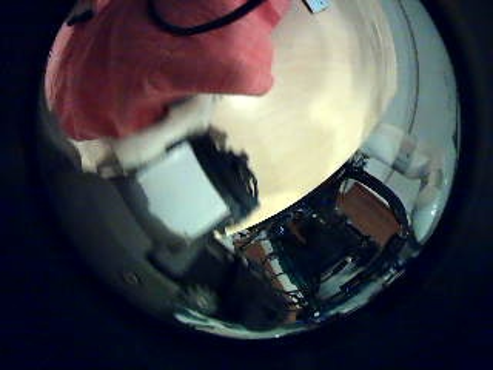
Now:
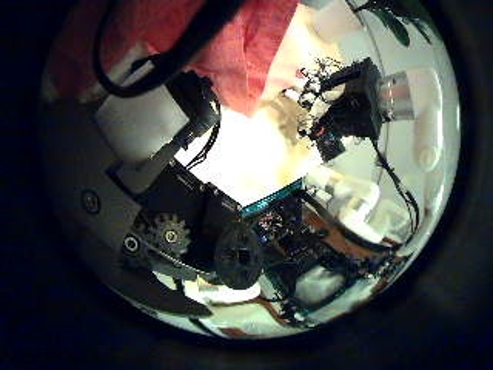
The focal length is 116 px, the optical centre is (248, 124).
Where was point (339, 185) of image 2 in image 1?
[416, 154]
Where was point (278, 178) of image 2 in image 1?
[340, 149]
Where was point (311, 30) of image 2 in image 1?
out of view
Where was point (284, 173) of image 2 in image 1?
[351, 135]
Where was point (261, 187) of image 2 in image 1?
[302, 181]
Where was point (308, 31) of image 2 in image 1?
out of view
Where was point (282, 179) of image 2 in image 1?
[345, 151]
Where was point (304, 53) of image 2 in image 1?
out of view
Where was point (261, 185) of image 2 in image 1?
[303, 177]
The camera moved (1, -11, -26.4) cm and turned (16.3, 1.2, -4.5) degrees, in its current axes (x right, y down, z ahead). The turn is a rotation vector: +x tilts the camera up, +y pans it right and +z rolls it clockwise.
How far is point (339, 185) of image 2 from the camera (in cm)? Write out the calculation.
In image 1: (416, 154)
Lens distortion: too large to triangulate
Depth by eye ~ 31.6 cm
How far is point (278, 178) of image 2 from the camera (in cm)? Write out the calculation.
In image 1: (340, 149)
Lens distortion: too large to triangulate
Depth by eye ~ 37.7 cm
